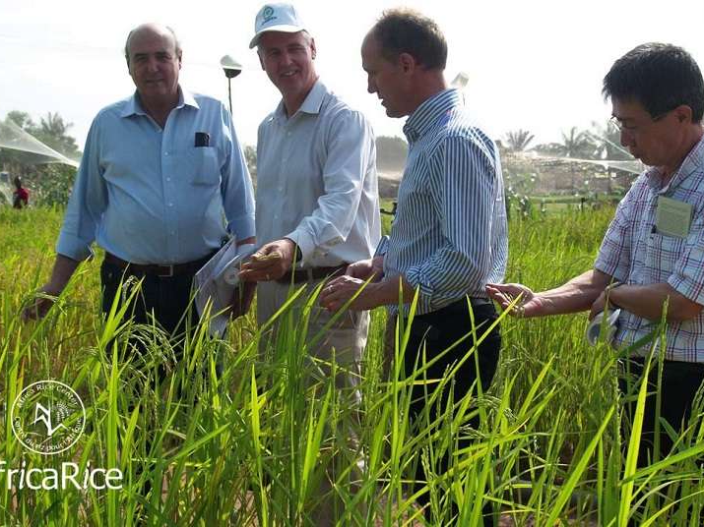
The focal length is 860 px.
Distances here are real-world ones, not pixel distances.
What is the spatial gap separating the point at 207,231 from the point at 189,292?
0.21 meters

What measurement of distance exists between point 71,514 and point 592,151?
62.8 ft

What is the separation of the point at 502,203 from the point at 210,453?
101 centimetres

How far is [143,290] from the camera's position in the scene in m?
2.86

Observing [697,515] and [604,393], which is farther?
[604,393]

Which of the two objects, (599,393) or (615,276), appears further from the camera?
(615,276)

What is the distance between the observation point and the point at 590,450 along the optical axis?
3.70ft

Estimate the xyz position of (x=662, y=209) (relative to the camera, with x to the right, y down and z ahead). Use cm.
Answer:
(62, -11, 169)

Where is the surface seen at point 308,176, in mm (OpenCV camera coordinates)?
(-130, -262, 2591)

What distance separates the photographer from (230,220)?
3018mm

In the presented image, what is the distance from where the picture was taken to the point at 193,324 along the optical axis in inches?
111

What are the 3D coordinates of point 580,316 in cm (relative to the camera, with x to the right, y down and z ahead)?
(79, 18, 296)

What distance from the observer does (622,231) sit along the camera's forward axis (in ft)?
6.26

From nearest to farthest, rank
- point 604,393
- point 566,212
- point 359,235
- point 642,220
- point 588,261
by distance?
point 604,393 < point 642,220 < point 359,235 < point 588,261 < point 566,212

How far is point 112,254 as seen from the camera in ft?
9.62

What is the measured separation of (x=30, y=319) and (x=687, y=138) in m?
1.99

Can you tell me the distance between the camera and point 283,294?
2.64m

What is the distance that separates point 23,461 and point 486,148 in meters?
1.15

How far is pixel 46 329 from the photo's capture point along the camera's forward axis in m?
1.71

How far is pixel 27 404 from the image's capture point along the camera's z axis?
141 centimetres

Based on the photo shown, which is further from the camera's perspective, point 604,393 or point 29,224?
point 29,224

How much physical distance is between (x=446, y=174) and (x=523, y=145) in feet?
83.6

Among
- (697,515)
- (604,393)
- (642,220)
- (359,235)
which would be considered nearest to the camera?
(697,515)
